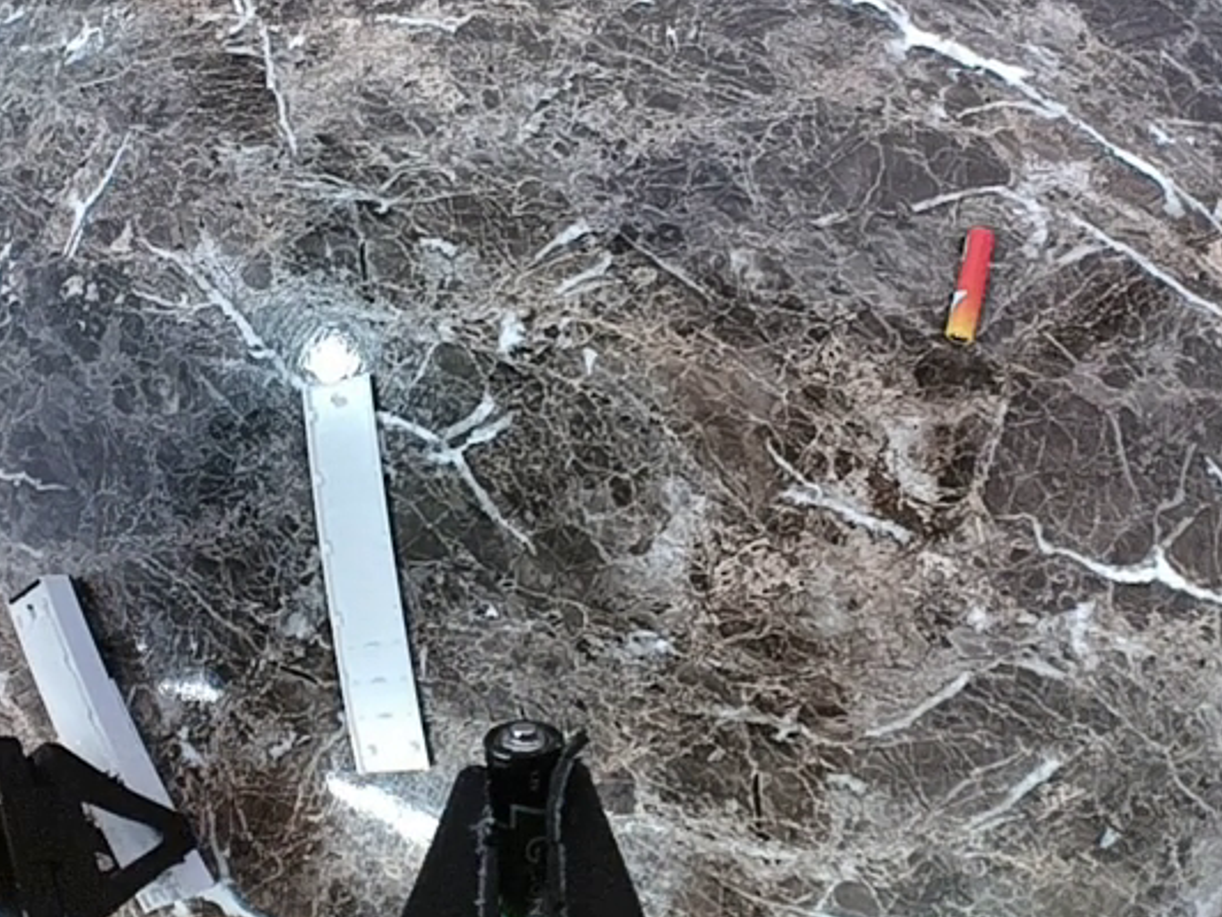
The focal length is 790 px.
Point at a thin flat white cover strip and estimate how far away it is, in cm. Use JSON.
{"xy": [364, 575], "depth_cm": 28.1}
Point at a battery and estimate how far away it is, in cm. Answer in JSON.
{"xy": [529, 752], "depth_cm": 8.9}
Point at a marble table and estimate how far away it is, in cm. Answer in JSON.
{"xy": [726, 120], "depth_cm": 28.4}
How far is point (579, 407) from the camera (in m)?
0.28
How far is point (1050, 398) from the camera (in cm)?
24.0
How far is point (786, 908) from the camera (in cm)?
22.9
